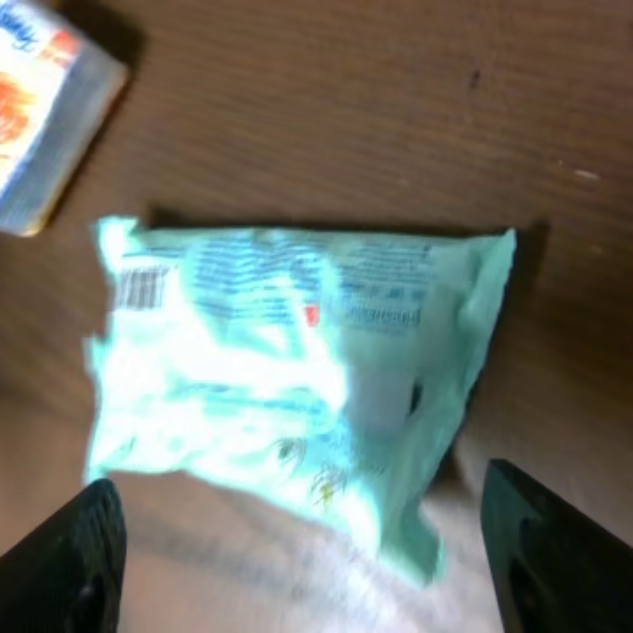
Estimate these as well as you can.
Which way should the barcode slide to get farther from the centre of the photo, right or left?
left
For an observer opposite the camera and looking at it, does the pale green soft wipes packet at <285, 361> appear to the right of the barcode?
no
